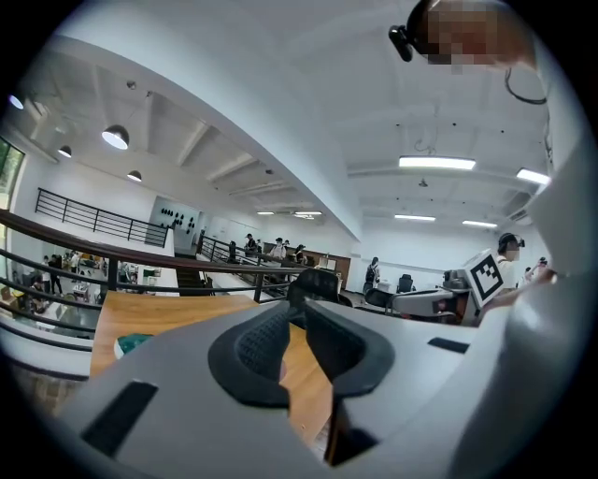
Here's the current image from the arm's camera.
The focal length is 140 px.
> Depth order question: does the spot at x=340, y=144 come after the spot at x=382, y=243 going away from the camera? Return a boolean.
false
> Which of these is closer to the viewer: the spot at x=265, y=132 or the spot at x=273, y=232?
the spot at x=265, y=132
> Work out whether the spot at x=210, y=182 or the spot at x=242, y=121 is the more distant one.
the spot at x=210, y=182
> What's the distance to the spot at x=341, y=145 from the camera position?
about 9.1 ft
